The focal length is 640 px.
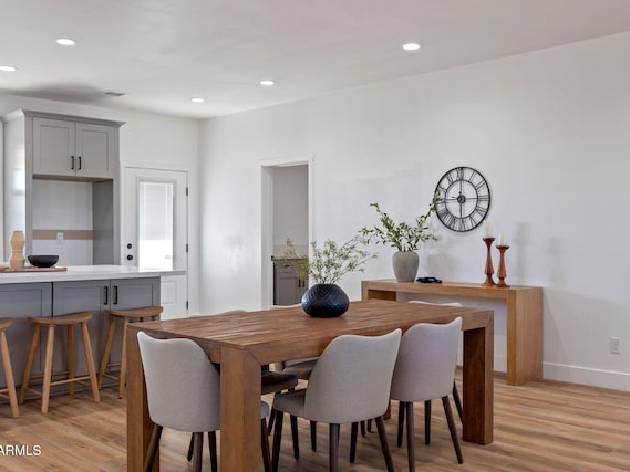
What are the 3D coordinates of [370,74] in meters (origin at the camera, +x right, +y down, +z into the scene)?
(0.53, -1.55, 6.16)

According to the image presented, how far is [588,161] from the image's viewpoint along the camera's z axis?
5096 millimetres

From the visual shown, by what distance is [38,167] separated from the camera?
261 inches

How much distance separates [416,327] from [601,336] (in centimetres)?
260

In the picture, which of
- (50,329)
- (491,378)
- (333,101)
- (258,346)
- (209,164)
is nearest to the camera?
(258,346)

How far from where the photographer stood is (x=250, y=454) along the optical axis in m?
2.52

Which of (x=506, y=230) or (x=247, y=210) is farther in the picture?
(x=247, y=210)

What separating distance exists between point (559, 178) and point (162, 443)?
3.67 meters

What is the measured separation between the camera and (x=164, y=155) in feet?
27.2

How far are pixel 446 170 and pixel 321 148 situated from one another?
165cm

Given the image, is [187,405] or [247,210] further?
[247,210]

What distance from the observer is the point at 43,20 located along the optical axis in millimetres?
4552

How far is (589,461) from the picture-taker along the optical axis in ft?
10.9

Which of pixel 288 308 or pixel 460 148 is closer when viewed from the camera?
pixel 288 308

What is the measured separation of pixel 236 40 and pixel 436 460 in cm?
342

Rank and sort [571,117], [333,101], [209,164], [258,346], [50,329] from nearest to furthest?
[258,346] → [50,329] → [571,117] → [333,101] → [209,164]

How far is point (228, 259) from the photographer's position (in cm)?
824

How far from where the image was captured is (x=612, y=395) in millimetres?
4775

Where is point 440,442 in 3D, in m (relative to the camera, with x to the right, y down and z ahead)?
(0.71, 1.18, 3.67)

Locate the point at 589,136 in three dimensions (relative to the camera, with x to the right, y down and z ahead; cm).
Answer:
(217, -79, 508)

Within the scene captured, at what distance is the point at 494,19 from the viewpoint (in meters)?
4.53

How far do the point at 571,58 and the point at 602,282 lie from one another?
1811mm

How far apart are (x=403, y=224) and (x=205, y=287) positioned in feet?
11.5
